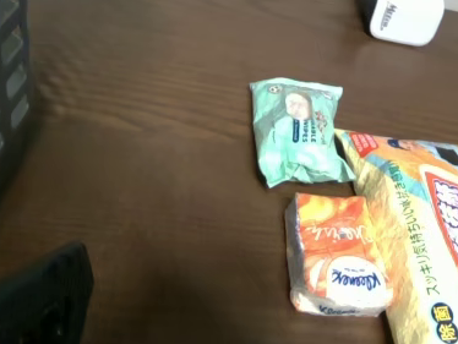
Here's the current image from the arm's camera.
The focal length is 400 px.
Q: which closer to fingertip, the orange pack at [337, 263] or the green pack at [295, 105]
A: orange pack
